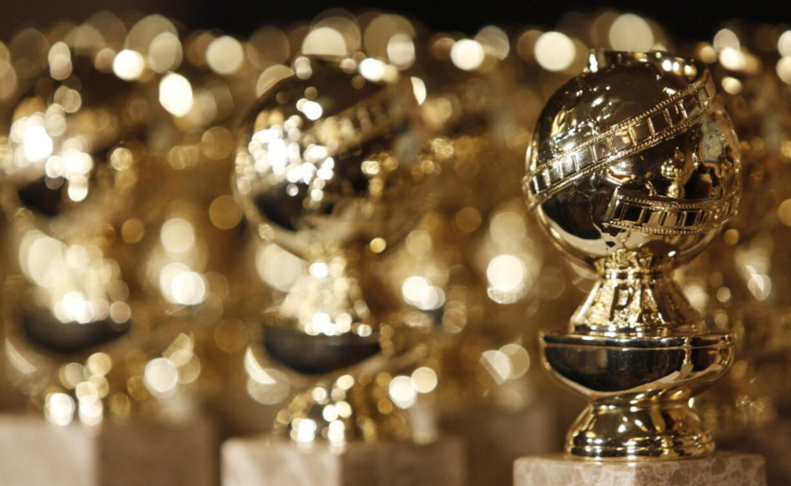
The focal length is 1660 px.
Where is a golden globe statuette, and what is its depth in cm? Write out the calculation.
Position in the image: (632, 235)
Endpoints: (632, 55), (638, 460)
Size in pixels = √((638 − 632)² + (460 − 55)²) = 405 px
Physical size ≈ 16.8 cm
Distance from the camera = focal length × physical size / size in pixels = 1660 × 16.8 / 405 = 68.9 cm
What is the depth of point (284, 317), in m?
0.83
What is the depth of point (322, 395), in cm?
81.6
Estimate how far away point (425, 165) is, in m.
0.82
